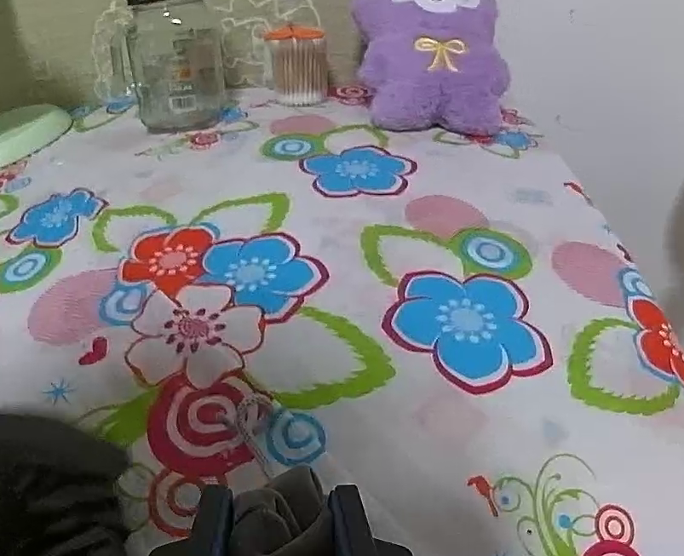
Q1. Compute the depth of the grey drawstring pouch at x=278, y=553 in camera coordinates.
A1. The grey drawstring pouch at x=278, y=553 sits about 3.8 inches away.

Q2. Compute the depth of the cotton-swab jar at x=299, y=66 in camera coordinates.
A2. The cotton-swab jar at x=299, y=66 sits about 19.1 inches away.

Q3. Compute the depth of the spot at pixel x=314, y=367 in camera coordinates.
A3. The spot at pixel x=314, y=367 sits about 8.7 inches away.

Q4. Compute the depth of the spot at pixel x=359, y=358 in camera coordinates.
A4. The spot at pixel x=359, y=358 sits about 8.9 inches away.

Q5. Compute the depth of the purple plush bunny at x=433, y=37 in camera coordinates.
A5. The purple plush bunny at x=433, y=37 sits about 16.6 inches away.

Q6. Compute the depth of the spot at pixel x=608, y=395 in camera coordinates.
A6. The spot at pixel x=608, y=395 sits about 8.3 inches away.

